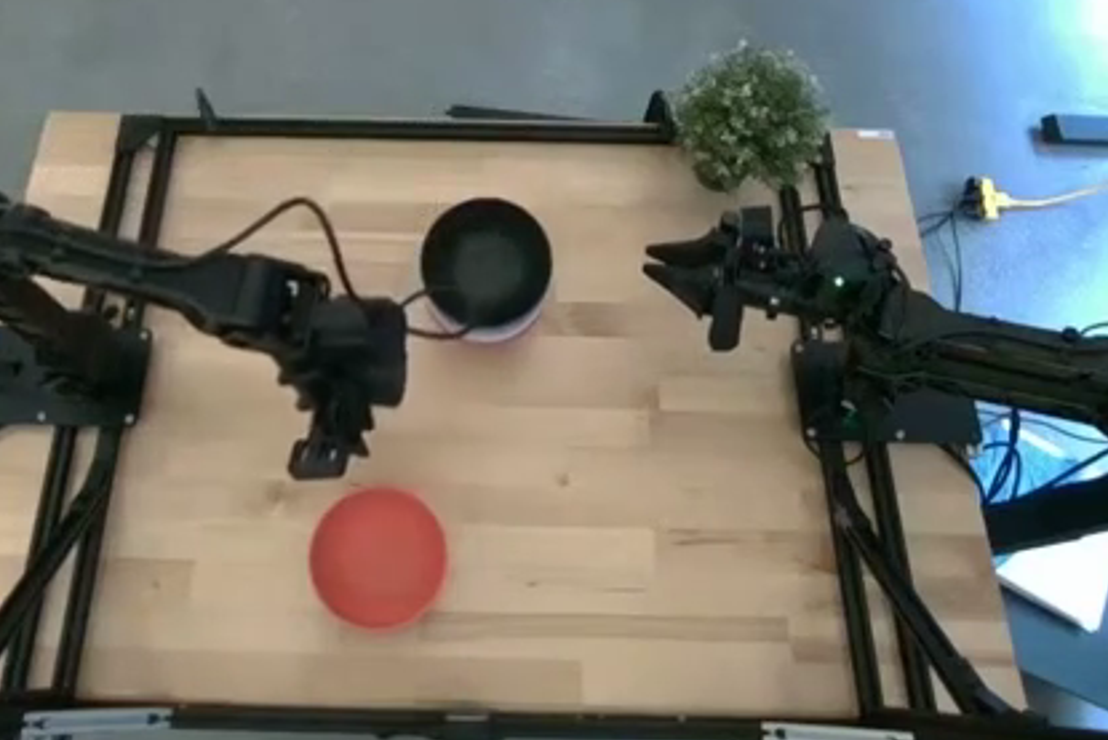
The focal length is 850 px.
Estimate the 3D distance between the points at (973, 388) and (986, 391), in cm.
1.2
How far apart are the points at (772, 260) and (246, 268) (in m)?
0.505
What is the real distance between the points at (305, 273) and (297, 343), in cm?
6.2
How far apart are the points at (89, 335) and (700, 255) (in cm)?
66.6
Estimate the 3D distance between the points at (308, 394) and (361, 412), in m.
0.104
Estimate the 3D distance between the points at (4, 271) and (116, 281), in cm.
8.6
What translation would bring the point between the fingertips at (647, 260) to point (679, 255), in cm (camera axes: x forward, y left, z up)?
0.9, -3.7, 0.6
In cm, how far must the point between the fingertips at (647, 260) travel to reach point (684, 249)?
4.4
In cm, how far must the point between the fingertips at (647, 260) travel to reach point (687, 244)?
4.9
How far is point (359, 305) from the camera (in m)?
0.725
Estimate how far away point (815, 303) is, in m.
0.872
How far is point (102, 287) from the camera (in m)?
0.690
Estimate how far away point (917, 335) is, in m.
0.831
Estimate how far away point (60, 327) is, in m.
0.865
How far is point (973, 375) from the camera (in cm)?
86.2
